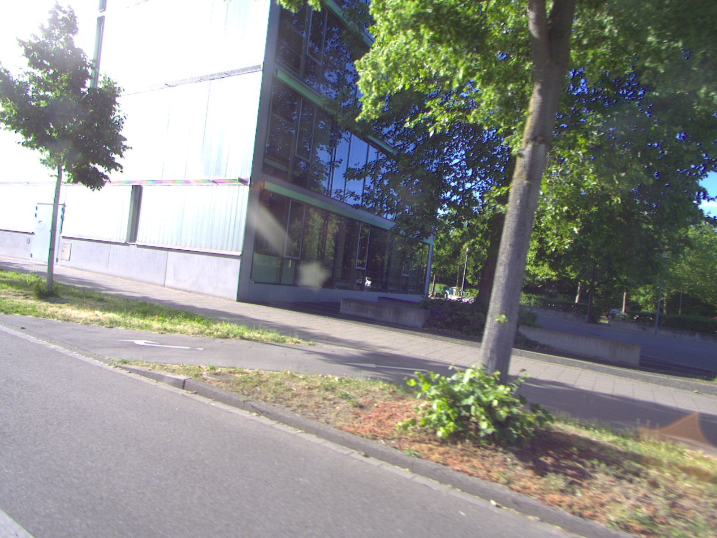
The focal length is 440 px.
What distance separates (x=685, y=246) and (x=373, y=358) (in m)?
12.3

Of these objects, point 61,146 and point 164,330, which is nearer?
point 164,330

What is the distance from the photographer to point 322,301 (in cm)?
1840

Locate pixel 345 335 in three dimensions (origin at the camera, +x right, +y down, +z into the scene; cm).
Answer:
(-29, 147, 1018)

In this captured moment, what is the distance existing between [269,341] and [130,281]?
11.1m

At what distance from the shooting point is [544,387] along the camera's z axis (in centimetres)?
712

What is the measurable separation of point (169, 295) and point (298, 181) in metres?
6.53

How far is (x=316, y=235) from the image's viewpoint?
18.2m

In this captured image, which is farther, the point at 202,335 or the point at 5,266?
the point at 5,266

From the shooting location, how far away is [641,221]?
53.9ft

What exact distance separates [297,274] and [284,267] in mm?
613

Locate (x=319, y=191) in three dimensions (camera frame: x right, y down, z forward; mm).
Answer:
(-1602, -3080, 18355)

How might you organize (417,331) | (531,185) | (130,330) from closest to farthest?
(531,185) → (130,330) → (417,331)

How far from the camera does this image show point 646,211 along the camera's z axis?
1613cm

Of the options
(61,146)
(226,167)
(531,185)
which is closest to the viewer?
(531,185)

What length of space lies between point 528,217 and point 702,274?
181 feet

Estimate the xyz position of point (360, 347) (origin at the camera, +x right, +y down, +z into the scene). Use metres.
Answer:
(0.05, 1.53, 8.91)

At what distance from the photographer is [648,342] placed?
794 inches

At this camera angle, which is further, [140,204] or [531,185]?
[140,204]

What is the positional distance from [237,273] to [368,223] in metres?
7.90

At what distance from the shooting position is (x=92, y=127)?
391 inches

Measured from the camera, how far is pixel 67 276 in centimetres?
1632

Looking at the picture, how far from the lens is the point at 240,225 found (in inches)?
577
